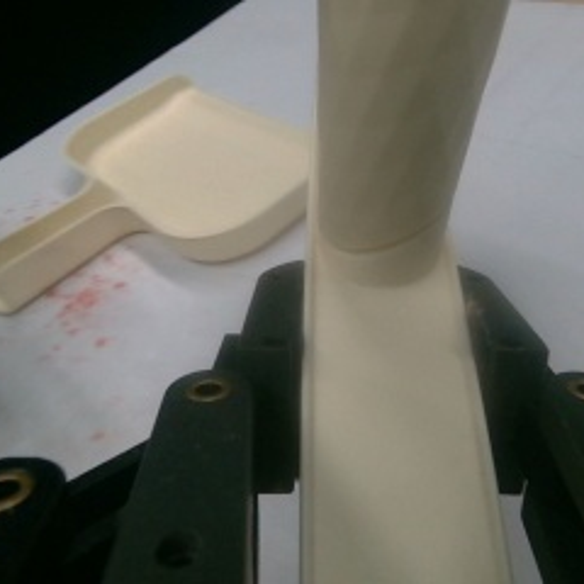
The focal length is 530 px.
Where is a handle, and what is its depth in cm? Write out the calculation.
Position in the image: (23, 264)
Edge pixels: (27, 224), (60, 276)
Apparent size = sqrt((60 - 27)**2 + (276 - 224)**2) = 62 px
Physical size ~ 2.9 cm
Depth = focal length * physical size / apparent size = 530 * 2.9 / 62 = 24.8 cm
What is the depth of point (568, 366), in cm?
16.8
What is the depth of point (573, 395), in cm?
7.0
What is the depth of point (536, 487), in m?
0.074
